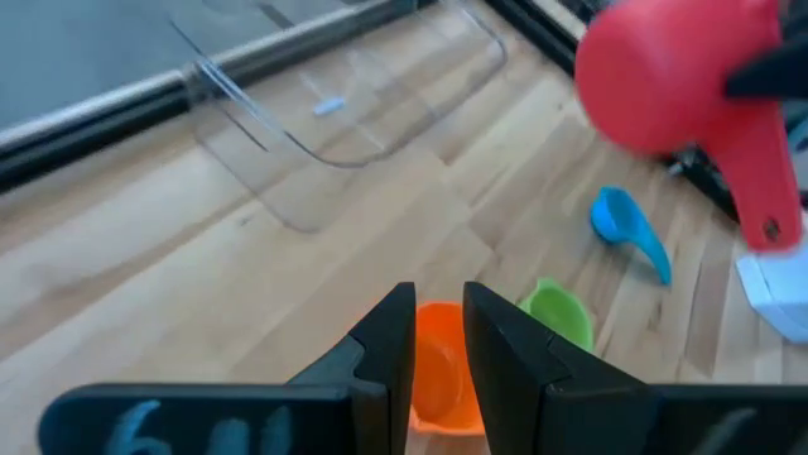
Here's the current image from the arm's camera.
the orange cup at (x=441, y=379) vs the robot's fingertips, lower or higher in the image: Lower.
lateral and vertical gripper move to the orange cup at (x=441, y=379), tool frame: Right by 1.5 centimeters; down by 15.4 centimeters.
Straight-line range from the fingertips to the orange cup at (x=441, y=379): 21.8 centimeters.
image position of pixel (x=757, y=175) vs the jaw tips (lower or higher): Higher.
